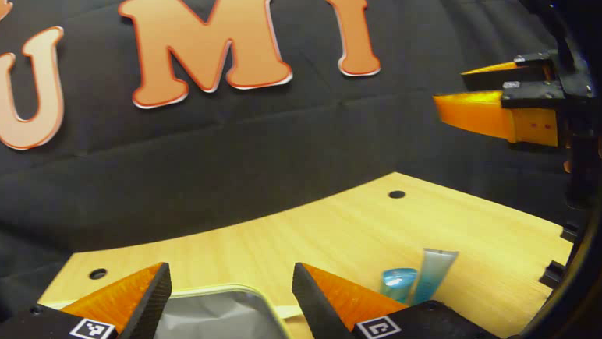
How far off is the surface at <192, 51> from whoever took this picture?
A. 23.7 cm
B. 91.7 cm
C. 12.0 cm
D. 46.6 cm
D

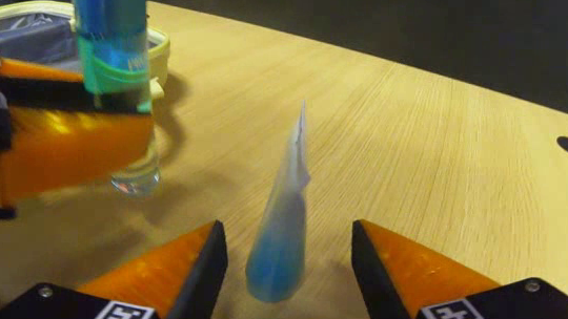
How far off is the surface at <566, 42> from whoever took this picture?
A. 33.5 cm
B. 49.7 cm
A

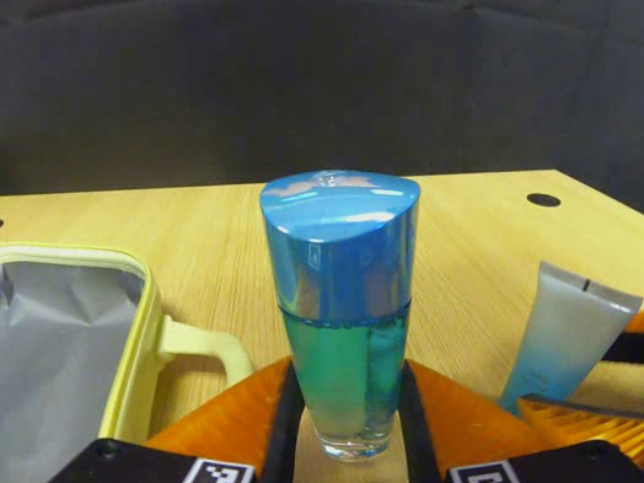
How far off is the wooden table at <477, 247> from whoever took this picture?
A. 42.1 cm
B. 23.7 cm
A

